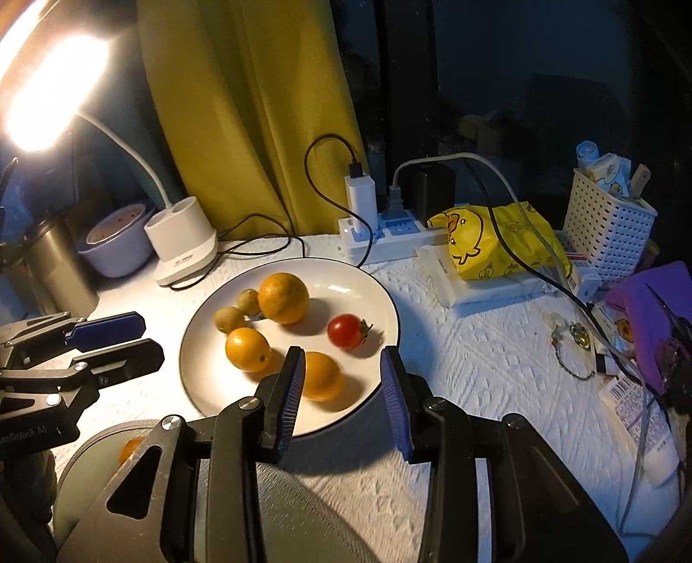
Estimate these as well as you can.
what is distance of the spot at pixel [147, 146] to the camera
[a] 57 cm [b] 25 cm [c] 38 cm
[b]
how far between the spot at pixel [147, 146] and the spot at pixel [403, 434]
[a] 23 cm [b] 72 cm [c] 41 cm
[c]
How far is it from the spot at pixel [490, 185] over to the spot at pixel [561, 264]?
[a] 25 cm [b] 12 cm
[a]
Checking: how far is the spot at pixel [490, 185] from my camera right now?
[a] 38 cm [b] 4 cm [c] 9 cm [d] 19 cm
[a]
Relative to the camera, is the spot at pixel [172, 246] nearer than the spot at pixel [561, 264]?
[a] Yes [b] No
[b]
Quick one: the spot at pixel [403, 434] nearer the lens than the spot at pixel [277, 235]?
[a] No [b] Yes
[b]
is the spot at pixel [287, 179] closer than 58 cm to the camera
[a] No [b] Yes
[b]
